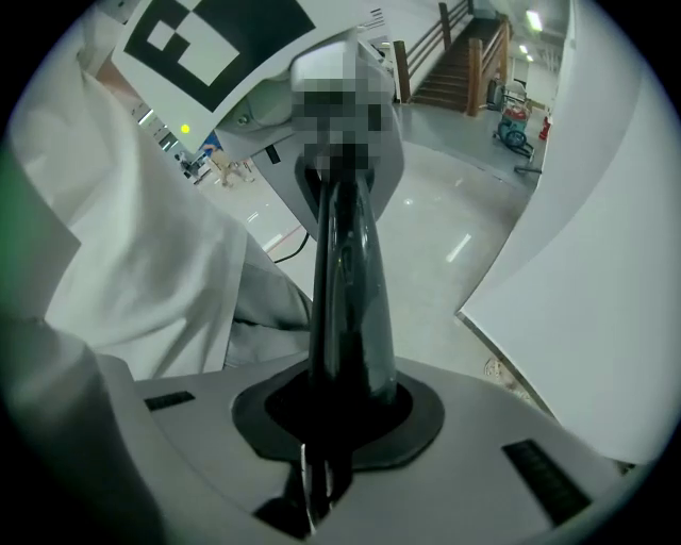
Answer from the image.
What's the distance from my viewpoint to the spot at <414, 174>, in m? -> 1.475 metres
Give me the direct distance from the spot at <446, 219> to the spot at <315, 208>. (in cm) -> 137.7 centimetres
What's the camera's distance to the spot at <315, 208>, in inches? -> 5.0 inches
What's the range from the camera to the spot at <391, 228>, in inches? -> 49.1 inches
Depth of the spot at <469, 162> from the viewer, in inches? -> 40.5 inches
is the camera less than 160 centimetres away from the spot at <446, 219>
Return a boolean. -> True
